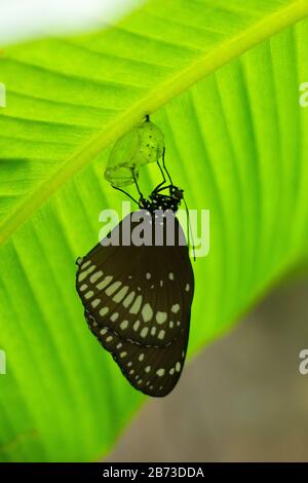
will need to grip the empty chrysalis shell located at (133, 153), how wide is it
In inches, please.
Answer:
0.4 in.
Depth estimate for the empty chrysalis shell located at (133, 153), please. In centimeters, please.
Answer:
25.6 cm.
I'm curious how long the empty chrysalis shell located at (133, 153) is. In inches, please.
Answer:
0.7 in.
